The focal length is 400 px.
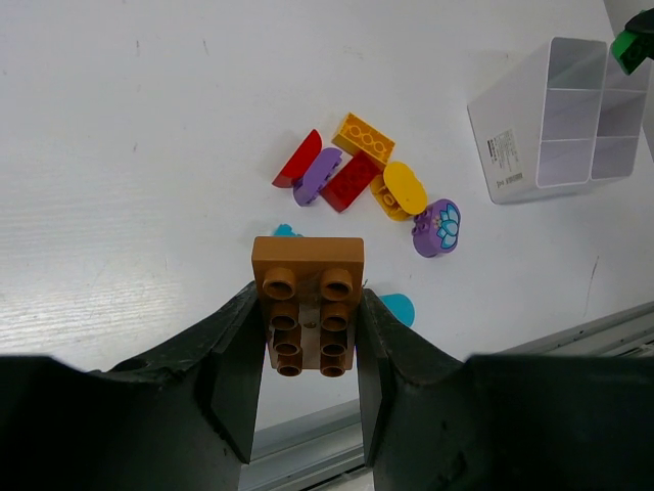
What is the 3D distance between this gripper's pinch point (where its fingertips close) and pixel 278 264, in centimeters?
3.8

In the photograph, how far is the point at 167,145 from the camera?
1.219ft

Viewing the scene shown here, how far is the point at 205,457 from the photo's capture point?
7.4 cm

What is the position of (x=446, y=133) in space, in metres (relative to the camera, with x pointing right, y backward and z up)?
(0.152, -0.511, 0.147)

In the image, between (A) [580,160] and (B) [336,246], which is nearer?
(B) [336,246]

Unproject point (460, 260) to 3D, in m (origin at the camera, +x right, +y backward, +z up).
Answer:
(0.160, -0.481, -0.013)

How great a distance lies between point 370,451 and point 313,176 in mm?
321

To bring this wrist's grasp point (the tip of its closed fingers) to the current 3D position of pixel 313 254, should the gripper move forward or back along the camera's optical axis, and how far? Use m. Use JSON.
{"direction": "back", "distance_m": 0.035}

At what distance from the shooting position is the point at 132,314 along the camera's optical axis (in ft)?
1.10

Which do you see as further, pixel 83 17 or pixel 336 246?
pixel 83 17

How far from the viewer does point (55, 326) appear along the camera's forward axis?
1.025 feet

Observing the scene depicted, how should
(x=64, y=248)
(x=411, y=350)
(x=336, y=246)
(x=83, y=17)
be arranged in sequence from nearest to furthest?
(x=411, y=350)
(x=336, y=246)
(x=64, y=248)
(x=83, y=17)

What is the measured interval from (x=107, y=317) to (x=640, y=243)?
0.74m

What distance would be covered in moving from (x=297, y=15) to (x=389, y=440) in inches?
19.44

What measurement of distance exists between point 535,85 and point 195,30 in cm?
36.5

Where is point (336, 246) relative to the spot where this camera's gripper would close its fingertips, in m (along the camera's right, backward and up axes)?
(0.009, 0.033, 0.018)

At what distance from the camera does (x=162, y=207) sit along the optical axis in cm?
36.0

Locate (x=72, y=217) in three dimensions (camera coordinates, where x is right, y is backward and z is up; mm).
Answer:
(-212, -331, 26)

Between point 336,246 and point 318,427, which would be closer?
point 336,246

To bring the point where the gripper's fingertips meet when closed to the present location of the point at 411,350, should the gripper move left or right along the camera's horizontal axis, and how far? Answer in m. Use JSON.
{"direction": "right", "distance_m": 0.024}

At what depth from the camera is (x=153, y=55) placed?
38.2 cm

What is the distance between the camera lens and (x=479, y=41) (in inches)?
22.39

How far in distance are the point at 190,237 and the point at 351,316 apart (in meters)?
0.27

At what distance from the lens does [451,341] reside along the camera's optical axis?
1.492 feet

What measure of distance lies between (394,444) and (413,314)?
354 millimetres

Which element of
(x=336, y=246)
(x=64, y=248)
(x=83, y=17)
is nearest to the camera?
(x=336, y=246)

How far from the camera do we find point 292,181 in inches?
15.54
